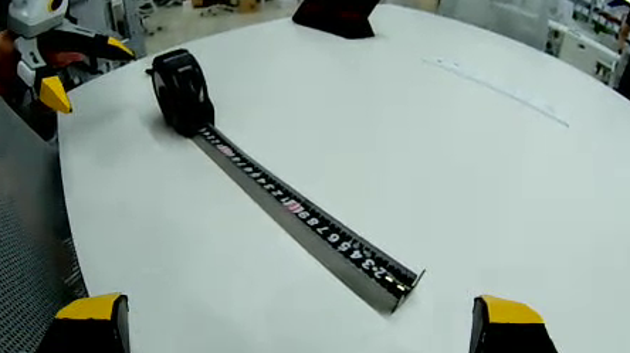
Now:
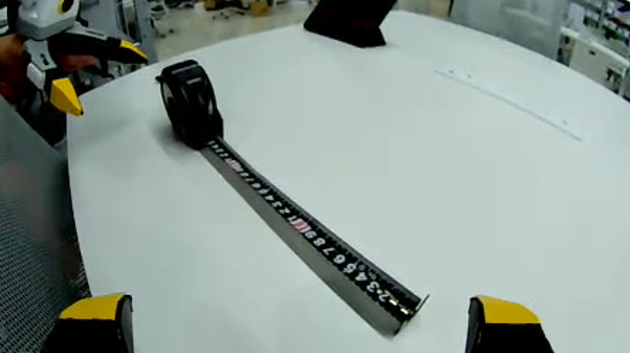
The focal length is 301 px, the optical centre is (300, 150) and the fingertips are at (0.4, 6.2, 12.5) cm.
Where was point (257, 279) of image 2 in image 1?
[252, 262]
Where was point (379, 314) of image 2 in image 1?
[376, 290]
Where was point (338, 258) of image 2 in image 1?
[332, 237]
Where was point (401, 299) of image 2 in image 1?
[397, 275]
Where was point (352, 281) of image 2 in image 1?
[347, 259]
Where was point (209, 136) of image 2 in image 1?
[200, 124]
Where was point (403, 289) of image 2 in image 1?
[399, 266]
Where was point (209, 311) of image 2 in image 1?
[204, 297]
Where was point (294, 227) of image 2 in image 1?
[287, 208]
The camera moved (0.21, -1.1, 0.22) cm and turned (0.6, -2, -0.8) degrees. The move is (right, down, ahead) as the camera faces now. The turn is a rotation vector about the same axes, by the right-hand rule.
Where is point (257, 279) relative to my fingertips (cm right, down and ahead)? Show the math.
In image 1: (252, 262)
Lens distortion: too large to triangulate
Depth ≈ 18.8 cm
Right of the camera ≈ -2.9 cm
Down from the camera ≈ 8.7 cm
Offset = (right, down, depth) - fingertips = (-2.9, 8.7, 18.8) - (0.4, 6.2, 12.5) = (-3.3, 2.5, 6.3) cm
Between the fingers? no
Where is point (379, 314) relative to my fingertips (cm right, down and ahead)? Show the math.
In image 1: (376, 290)
Lens distortion: too large to triangulate
Depth ≈ 15.8 cm
Right of the camera ≈ 4.8 cm
Down from the camera ≈ 9.9 cm
Offset = (right, down, depth) - fingertips = (4.8, 9.9, 15.8) - (0.4, 6.2, 12.5) = (4.4, 3.7, 3.3) cm
Between the fingers? no
